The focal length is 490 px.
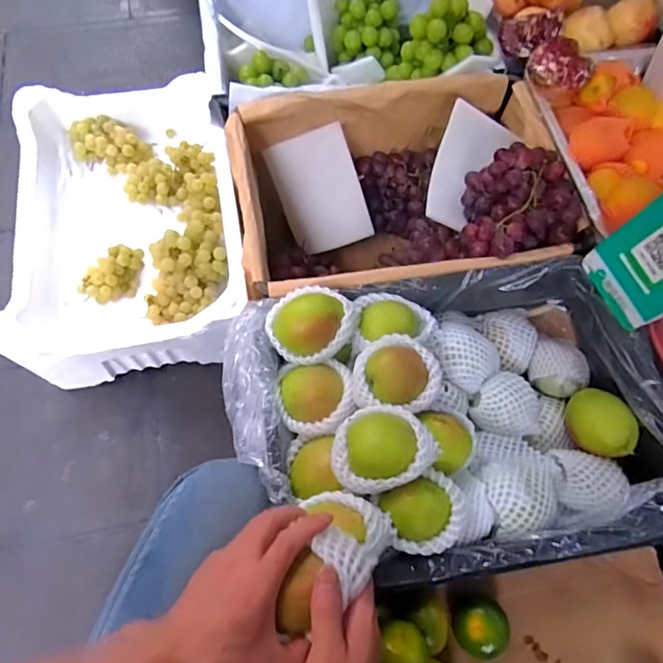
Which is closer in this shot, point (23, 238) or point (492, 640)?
point (492, 640)

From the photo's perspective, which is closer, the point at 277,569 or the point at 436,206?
the point at 277,569

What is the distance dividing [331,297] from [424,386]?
0.152 m

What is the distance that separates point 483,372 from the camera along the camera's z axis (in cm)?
64.2

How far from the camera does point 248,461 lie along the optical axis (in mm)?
550

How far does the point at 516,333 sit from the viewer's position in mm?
698

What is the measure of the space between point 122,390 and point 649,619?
0.830 meters

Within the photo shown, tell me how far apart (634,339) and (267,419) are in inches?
18.93

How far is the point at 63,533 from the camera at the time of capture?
0.771m

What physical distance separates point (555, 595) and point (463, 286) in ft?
1.299

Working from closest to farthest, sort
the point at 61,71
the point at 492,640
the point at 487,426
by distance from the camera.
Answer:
the point at 492,640 → the point at 487,426 → the point at 61,71

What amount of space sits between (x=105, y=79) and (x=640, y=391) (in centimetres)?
122.6

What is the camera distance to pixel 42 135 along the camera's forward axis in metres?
0.885

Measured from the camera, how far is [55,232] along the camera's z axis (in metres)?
0.895

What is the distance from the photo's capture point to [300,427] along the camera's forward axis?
57.3 centimetres

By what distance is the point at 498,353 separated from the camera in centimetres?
67.6

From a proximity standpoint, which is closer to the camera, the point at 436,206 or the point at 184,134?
the point at 436,206

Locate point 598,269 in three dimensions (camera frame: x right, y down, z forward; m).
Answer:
(0.355, -0.083, 0.648)

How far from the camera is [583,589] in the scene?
58.7cm

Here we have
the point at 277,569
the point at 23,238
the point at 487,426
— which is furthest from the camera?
the point at 23,238

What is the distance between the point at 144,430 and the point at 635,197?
81.3 cm

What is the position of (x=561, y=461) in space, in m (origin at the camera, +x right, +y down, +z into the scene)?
(0.294, 0.166, 0.622)

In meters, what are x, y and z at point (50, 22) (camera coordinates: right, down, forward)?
(-0.691, -0.759, 1.196)
